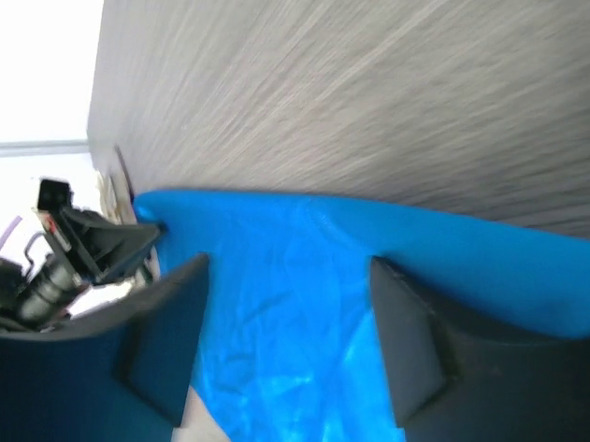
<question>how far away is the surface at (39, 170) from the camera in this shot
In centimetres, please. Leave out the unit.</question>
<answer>88.0</answer>
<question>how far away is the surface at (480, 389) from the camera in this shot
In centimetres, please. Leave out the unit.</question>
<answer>6.2</answer>
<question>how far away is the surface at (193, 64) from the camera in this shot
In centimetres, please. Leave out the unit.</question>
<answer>28.3</answer>
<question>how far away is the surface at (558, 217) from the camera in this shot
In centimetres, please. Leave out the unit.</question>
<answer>9.7</answer>
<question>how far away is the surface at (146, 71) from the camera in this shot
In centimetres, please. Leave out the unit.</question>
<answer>38.9</answer>
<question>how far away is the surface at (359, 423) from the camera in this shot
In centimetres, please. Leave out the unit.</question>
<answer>18.2</answer>
